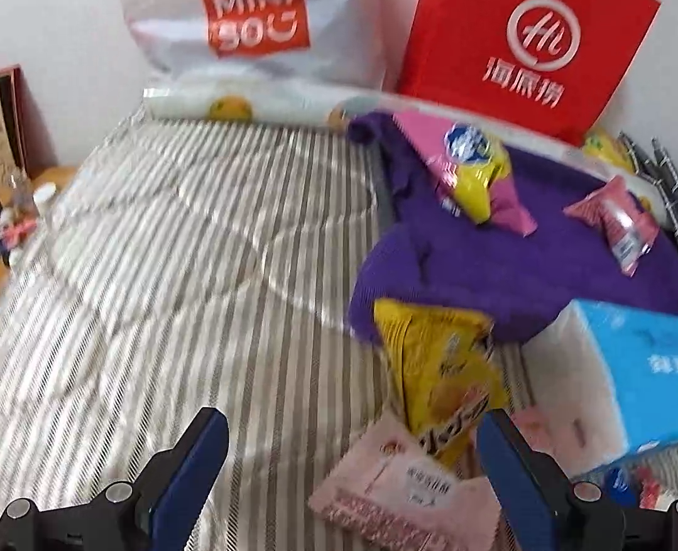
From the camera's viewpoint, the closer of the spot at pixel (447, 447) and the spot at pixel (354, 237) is the spot at pixel (447, 447).
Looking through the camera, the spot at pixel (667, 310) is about 26.9 cm away.
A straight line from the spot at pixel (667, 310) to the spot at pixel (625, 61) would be 27.7 cm long.
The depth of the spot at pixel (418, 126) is 27.0 cm.
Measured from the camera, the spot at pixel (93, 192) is 24.7 cm away.
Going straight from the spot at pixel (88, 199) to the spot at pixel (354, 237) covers 20.0 cm.
